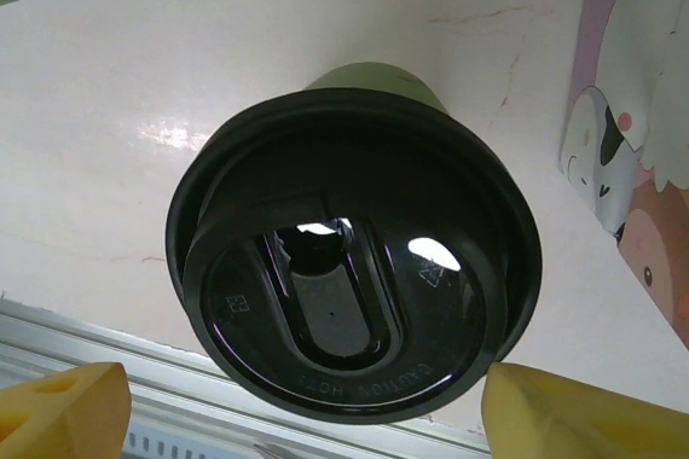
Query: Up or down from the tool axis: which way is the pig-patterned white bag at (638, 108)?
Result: Up
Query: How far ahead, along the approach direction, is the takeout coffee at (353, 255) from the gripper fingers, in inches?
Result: 0.5 in
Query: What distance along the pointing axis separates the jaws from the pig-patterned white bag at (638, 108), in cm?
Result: 6.1 cm
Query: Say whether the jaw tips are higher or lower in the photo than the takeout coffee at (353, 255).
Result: Lower
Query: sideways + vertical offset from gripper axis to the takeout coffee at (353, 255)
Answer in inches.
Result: 0.4 in right, 0.9 in up
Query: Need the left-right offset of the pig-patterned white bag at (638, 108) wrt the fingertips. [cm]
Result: 9.1 cm right
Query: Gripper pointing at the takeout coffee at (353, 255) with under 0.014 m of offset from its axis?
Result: Nope
